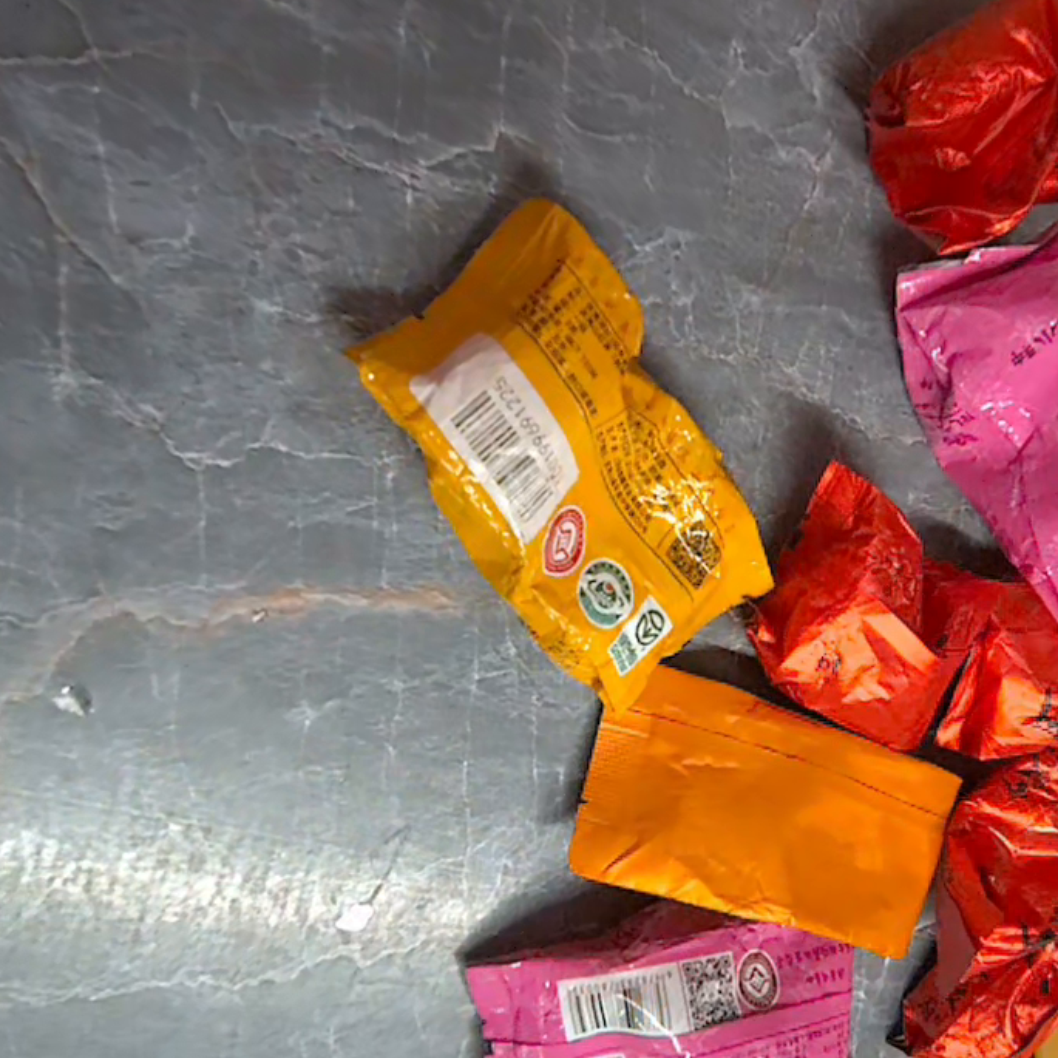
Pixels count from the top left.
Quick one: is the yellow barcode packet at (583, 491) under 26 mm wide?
no
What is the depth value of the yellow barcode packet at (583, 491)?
roughly 23 cm
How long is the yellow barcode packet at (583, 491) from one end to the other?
roughly 9 cm
